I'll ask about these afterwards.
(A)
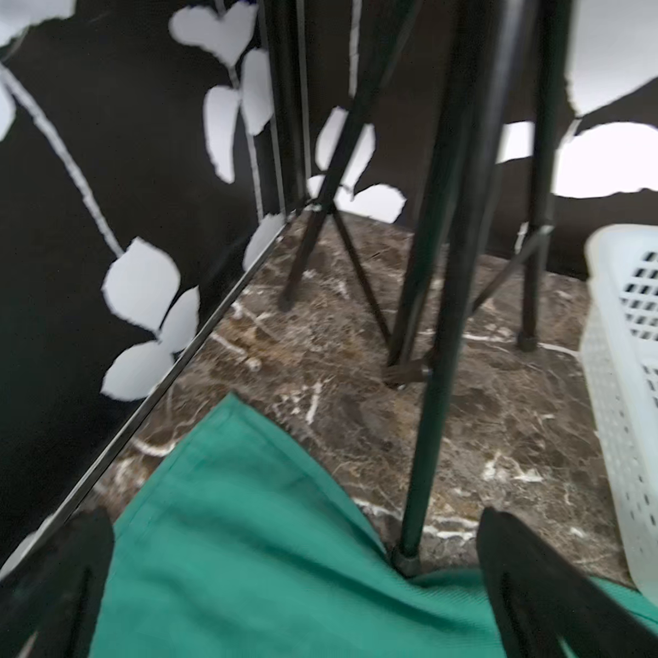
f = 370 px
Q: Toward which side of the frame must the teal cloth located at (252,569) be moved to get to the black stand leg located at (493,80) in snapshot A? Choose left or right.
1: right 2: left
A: 1
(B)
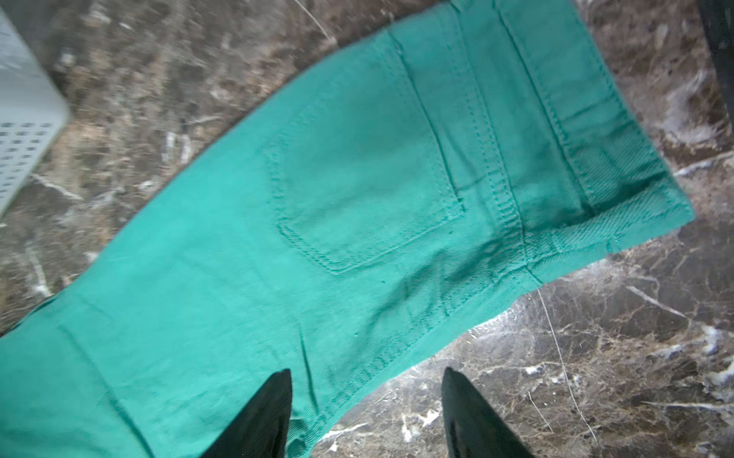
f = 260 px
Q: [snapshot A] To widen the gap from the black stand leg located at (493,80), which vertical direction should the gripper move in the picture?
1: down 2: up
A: 1
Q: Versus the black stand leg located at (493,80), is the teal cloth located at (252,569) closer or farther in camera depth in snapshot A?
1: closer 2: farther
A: 2
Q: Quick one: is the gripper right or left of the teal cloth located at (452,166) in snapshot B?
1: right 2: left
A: 2
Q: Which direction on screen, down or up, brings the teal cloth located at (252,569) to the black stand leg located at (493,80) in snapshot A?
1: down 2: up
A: 2
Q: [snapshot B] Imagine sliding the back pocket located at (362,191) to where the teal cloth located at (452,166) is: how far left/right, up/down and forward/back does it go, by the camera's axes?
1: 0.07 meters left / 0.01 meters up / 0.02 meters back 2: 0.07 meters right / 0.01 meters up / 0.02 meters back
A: 2
